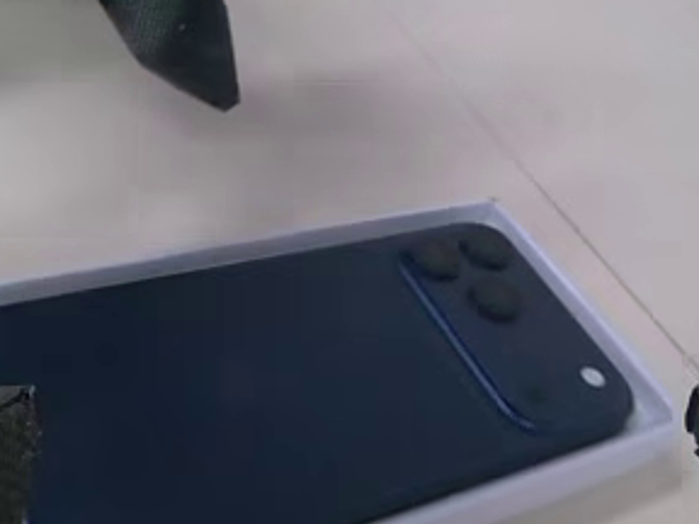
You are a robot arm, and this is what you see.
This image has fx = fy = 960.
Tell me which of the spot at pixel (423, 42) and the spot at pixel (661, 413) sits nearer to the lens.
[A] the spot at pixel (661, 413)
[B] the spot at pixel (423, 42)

A

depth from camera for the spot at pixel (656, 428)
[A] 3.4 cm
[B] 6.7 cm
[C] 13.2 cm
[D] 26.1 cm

D

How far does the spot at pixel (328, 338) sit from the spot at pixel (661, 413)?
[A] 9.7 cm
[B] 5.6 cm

A

